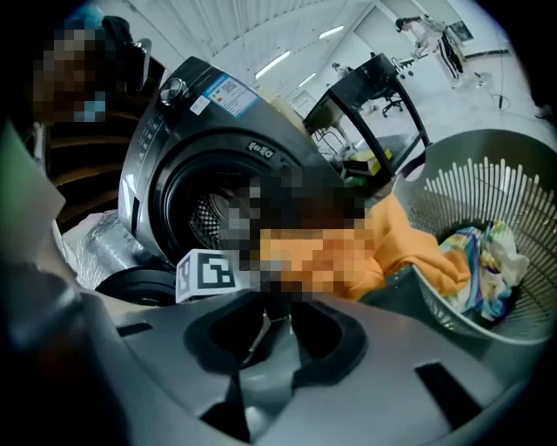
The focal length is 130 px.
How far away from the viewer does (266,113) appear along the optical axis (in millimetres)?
214

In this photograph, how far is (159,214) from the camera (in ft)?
0.95

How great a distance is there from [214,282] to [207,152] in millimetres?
258

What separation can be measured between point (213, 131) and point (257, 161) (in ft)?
0.36

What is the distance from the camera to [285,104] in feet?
2.23

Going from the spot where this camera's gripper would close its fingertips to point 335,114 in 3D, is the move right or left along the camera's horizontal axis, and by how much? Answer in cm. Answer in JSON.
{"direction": "right", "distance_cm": 36.2}

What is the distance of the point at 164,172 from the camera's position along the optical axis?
0.798 feet

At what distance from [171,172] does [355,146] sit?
1.39 meters

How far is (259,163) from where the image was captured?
0.861 feet

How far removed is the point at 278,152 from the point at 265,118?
0.07 metres

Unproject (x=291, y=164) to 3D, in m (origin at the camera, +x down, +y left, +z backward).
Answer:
(-0.130, -0.022, -0.264)

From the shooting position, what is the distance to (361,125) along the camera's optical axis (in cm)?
45.4

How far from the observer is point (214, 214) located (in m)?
0.74

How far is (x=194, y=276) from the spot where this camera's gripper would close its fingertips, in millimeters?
104

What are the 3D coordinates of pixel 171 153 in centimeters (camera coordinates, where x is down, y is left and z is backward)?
(-16.1, 24.9, -22.3)

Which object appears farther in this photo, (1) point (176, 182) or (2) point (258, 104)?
(1) point (176, 182)

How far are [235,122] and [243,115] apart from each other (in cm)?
2.1

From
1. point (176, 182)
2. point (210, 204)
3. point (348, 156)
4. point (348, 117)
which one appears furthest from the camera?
point (348, 156)

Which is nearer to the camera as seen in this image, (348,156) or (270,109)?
(270,109)

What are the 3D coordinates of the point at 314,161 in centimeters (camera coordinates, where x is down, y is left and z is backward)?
(-13.8, -7.1, -26.5)

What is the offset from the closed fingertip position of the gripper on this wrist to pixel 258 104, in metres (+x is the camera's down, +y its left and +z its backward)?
(-0.293, 0.040, -0.097)

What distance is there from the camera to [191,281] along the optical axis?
5.16 inches

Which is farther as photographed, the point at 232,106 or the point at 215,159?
the point at 215,159

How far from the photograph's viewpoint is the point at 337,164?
0.97 metres

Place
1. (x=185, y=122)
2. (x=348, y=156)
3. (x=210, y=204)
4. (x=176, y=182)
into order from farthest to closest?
(x=348, y=156), (x=210, y=204), (x=176, y=182), (x=185, y=122)

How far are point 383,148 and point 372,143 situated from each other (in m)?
0.34
